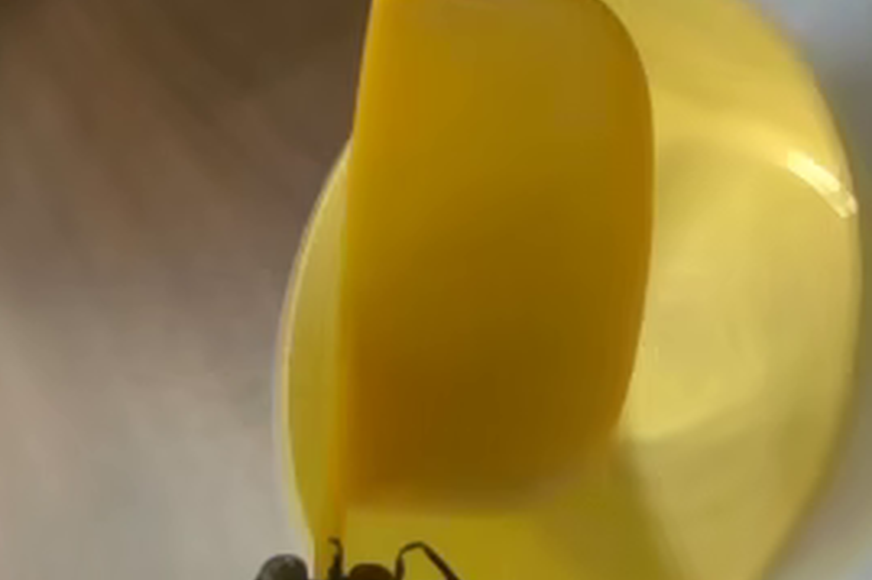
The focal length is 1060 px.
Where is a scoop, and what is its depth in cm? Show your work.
Location: (494, 231)
Opposite edges: (342, 226), (649, 243)
Size in the image = √((649 − 342)² + (243 − 226)²) = 307 px
Real size ≈ 3.0 cm
Distance = focal length × real size / size in the image = 1060 × 3.0 / 307 = 10.4 cm
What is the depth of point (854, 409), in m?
0.12
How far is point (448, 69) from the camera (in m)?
0.10
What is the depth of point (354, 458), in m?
0.10
